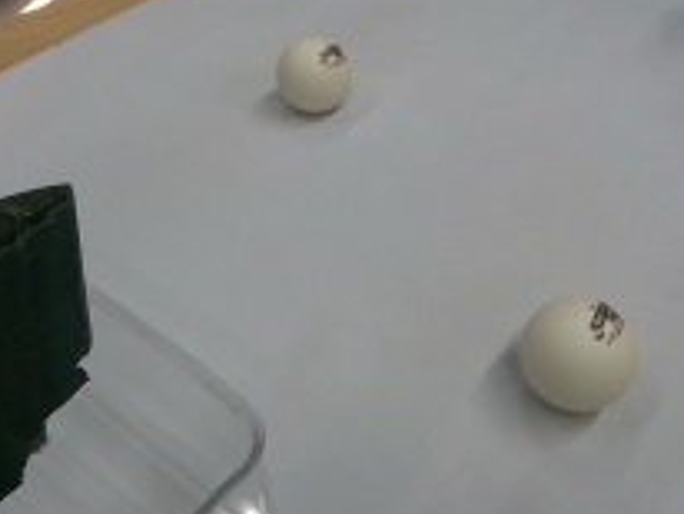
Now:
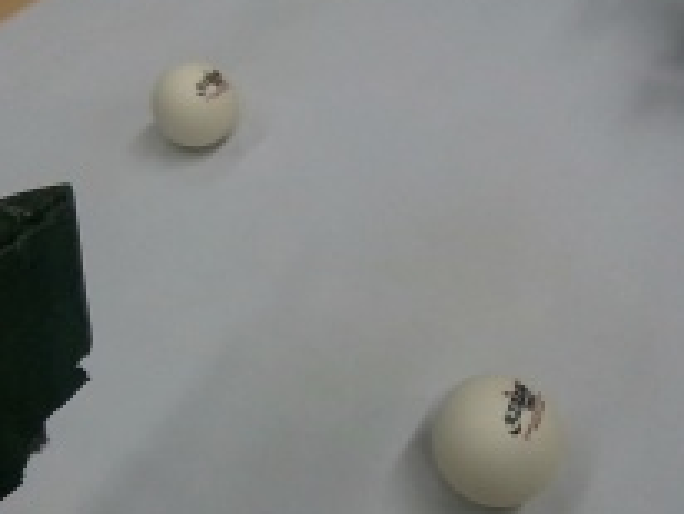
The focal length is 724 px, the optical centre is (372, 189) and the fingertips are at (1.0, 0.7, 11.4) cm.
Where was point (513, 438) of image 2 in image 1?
[597, 342]
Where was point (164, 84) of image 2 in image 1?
[290, 54]
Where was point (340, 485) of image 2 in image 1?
[433, 387]
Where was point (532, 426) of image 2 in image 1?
[615, 334]
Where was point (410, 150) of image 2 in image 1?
[504, 129]
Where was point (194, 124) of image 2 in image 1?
[315, 89]
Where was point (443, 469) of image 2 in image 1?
[528, 377]
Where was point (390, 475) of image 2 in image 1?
[479, 383]
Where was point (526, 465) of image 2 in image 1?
[607, 368]
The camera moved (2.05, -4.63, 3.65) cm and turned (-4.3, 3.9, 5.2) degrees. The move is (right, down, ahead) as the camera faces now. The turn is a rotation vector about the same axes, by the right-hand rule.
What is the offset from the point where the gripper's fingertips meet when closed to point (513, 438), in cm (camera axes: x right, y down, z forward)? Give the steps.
In image 1: (597, 342)
Lens distortion: small
Corrected for the turn = (597, 342) rotated by (4.3, -3.9, -5.2) degrees = (552, 266)
Shift in y = 266 - 438 = -172 px
Pixels from centre = 266 - 189 = 77 px
Depth = (focal length * move down - pixels from centre * move ahead) / shift = (724 * (-4.63) - 77 * 3.65) / (-172) = (-3352.12 - 281.05) / (-172) = -3633.17 / (-172) = 21.1 cm
Right of the camera = (x - centre x) * depth / focal length = (513 - 372) * 21.1 / 724 = 4.1 cm
Down from the camera = (y - centre y) * depth / focal length = (438 - 189) * 21.1 / 724 = 7.3 cm
From the fingertips = (right, down, depth) - fingertips = (4.1, 7.3, 21.1) - (1.0, 0.7, 11.4) = (3.1, 6.6, 9.7) cm
If I closed now, would that point be between the fingertips? no
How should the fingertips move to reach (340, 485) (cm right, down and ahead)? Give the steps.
In image 1: (433, 387)
Lens distortion: small
Corrected for the turn = (433, 387) rotated by (4.3, -3.9, -5.2) degrees = (398, 325)
Shift in y = 325 - 485 = -160 px
Pixels from centre = 325 - 189 = 136 px
Depth = (focal length * move down - pixels from centre * move ahead) / shift = (724 * (-4.63) - 136 * 3.65) / (-160) = (-3352.12 - 496.4) / (-160) = -3848.52 / (-160) = 24.1 cm
Right of the camera = (x - centre x) * depth / focal length = (340 - 372) * 24.1 / 724 = -1.1 cm
Down from the camera = (y - centre y) * depth / focal length = (485 - 189) * 24.1 / 724 = 9.9 cm
From the fingertips = (right, down, depth) - fingertips = (-1.1, 9.9, 24.1) - (1.0, 0.7, 11.4) = (-2.1, 9.2, 12.7) cm
If I closed now, would that point be between the fingertips? no
